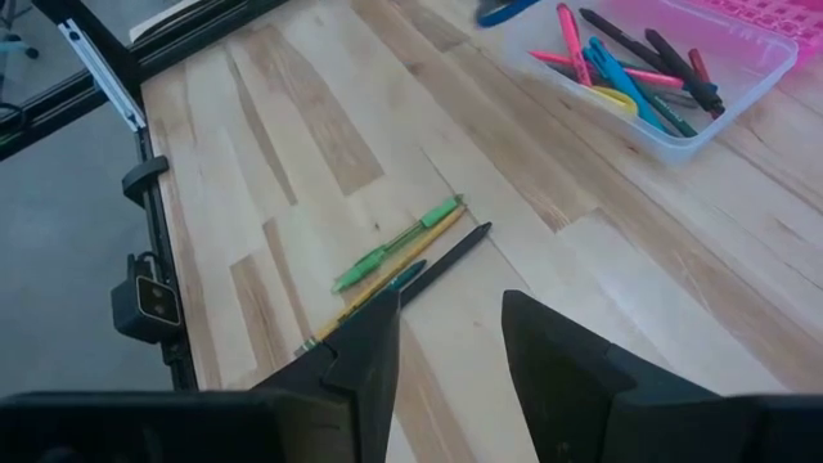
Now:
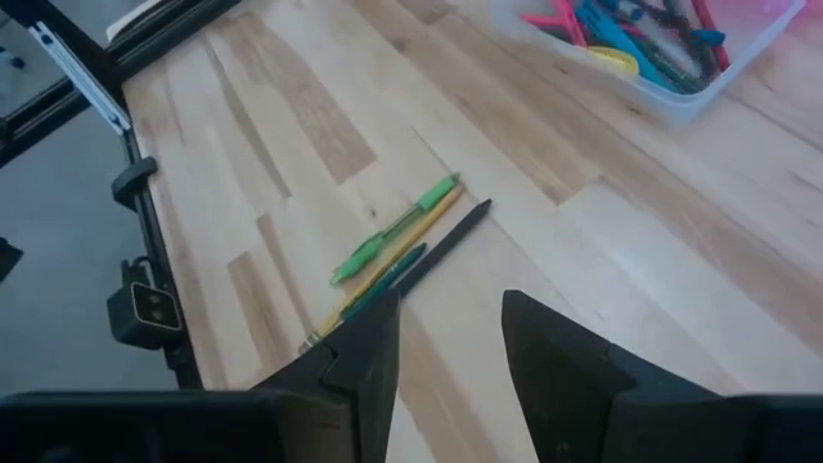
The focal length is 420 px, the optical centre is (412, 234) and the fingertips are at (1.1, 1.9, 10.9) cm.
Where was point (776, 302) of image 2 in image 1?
[755, 339]
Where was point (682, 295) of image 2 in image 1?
[666, 326]
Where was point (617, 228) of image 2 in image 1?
[610, 258]
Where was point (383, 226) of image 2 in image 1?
[386, 240]
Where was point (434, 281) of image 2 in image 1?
[431, 295]
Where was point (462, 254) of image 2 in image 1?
[460, 272]
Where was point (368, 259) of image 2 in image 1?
[369, 270]
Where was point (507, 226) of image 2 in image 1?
[504, 249]
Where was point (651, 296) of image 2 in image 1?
[637, 324]
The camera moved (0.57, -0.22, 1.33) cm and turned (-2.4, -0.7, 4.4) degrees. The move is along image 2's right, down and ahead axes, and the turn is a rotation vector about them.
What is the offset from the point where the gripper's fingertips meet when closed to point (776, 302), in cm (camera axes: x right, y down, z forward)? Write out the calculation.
In image 1: (755, 339)
Lens distortion: small, but the shift is too small to rely on once the turn is undone
Depth by eye ~ 25.5 cm
Right of the camera ~ 22.4 cm
Down from the camera ~ 4.2 cm
Offset = (right, down, depth) - fingertips = (22.4, 4.2, 25.5) - (1.1, 1.9, 10.9) = (21.3, 2.3, 14.6) cm
Between the fingers? no
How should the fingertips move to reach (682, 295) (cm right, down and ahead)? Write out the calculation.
In image 1: (666, 326)
Lens distortion: small
Without the rotation = (666, 326) rotated by (2.4, 0.7, -4.4) degrees = (677, 288)
Disparity in y = 288 - 295 = -7 px, too small to triangulate
Depth by eye ~ 27.3 cm
Right of the camera ~ 17.7 cm
Down from the camera ~ 4.0 cm
Offset = (right, down, depth) - fingertips = (17.7, 4.0, 27.3) - (1.1, 1.9, 10.9) = (16.6, 2.1, 16.4) cm
Between the fingers? no
